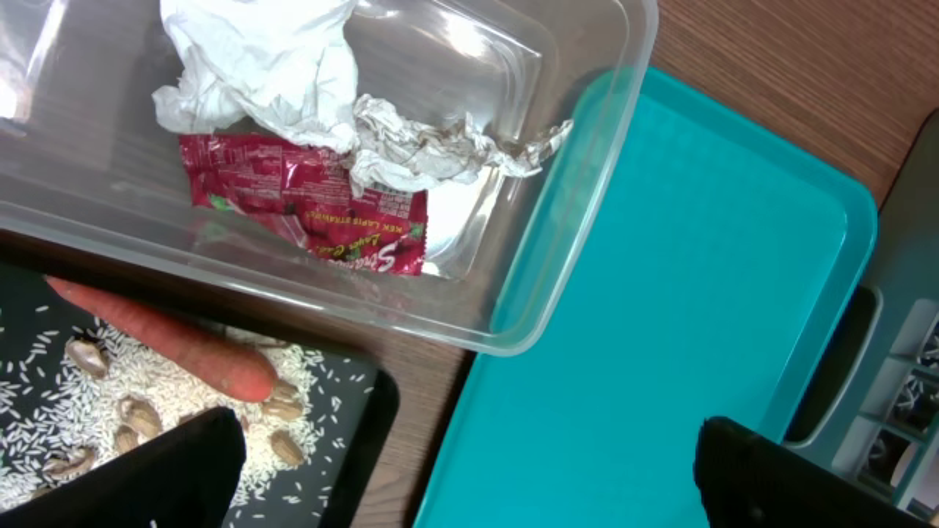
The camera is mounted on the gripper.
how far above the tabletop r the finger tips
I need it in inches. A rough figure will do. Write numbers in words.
Nine inches

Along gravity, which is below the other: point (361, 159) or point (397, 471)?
Point (397, 471)

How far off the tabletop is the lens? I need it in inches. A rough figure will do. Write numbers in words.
Twelve inches

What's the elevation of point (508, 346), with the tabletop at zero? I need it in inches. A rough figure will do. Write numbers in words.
Four inches

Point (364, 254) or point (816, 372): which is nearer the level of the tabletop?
Point (816, 372)

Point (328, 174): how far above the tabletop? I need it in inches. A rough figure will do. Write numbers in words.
One inch

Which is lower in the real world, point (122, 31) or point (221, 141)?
Point (122, 31)

